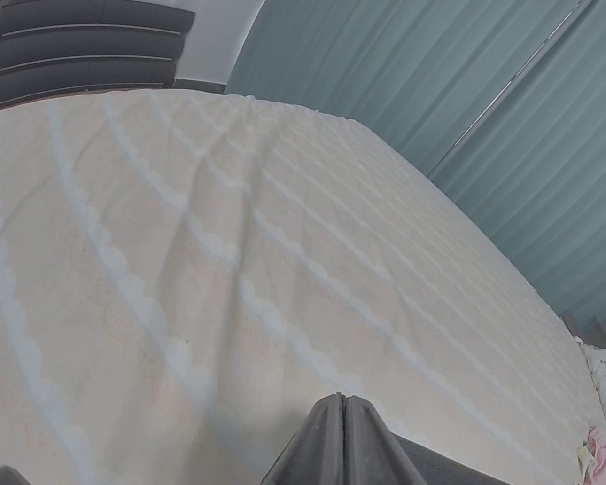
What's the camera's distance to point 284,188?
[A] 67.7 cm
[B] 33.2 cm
B
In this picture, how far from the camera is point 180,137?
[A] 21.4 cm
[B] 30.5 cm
B
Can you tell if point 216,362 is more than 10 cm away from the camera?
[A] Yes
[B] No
A
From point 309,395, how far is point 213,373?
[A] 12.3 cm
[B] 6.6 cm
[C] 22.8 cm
B
